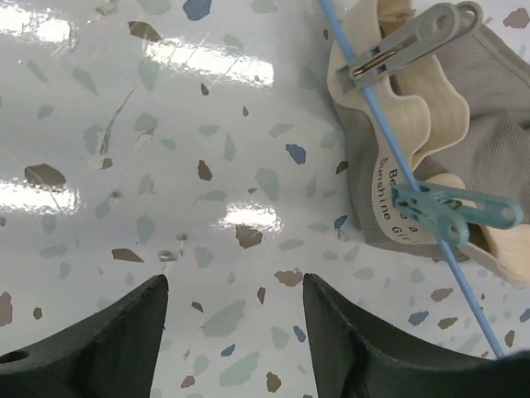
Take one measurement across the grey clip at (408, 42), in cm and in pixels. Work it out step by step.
Physical span ~ 1.4 cm
Opposite edges: (400, 28), (418, 59)
Span in pixels = sqrt((418 - 400)**2 + (59 - 28)**2) = 36 px
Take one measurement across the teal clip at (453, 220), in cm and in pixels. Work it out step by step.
Physical span ~ 2.5 cm
Opposite edges: (449, 243), (460, 189)
Span in pixels = sqrt((460 - 449)**2 + (243 - 189)**2) = 55 px
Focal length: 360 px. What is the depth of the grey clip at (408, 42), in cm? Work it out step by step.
Depth = focal length * physical span / span in pixels = 360 * 1.4 / 36 = 14.0 cm
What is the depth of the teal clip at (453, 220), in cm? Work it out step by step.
Depth = focal length * physical span / span in pixels = 360 * 2.5 / 55 = 16.4 cm
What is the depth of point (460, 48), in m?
0.23
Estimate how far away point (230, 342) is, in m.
0.24
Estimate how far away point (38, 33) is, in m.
0.17
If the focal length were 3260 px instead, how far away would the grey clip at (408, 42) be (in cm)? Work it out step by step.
Depth = focal length * physical span / span in pixels = 3260 * 1.4 / 36 = 126.8 cm
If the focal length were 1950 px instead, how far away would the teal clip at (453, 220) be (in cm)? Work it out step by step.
Depth = focal length * physical span / span in pixels = 1950 * 2.5 / 55 = 88.6 cm
